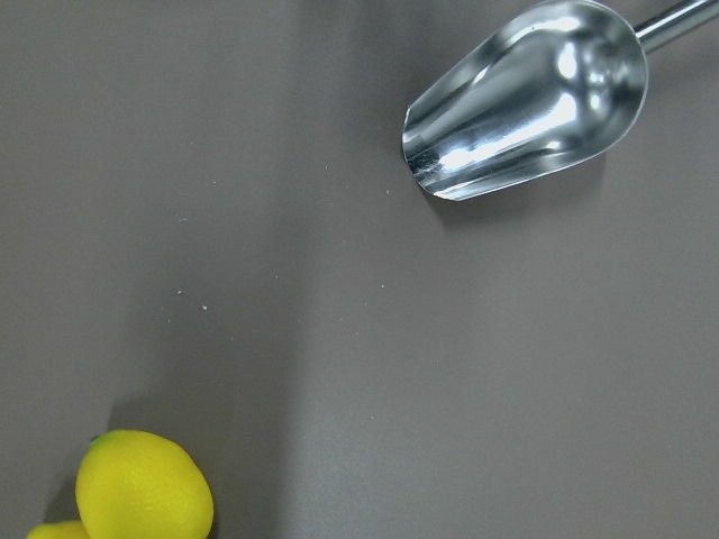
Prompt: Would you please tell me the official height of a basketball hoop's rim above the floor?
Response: The rim of a basketball hoop is officially 10 feet, or about 3.05 metres, above the floor.

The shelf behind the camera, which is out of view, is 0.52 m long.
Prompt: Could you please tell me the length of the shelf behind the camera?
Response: The shelf behind the camera is 0.52 m long.

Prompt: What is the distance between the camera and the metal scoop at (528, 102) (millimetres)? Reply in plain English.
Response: Measured from the camera, the metal scoop at (528, 102) is 325 mm away.

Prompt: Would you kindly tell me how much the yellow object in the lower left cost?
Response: I'm sorry, but I can't tell from the photo how much the yellow object cost.

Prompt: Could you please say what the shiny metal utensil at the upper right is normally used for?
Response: It is normally used for scooping up and transferring loose items such as ice, flour or grain.

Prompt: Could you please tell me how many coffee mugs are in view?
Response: There are no coffee mugs in view.

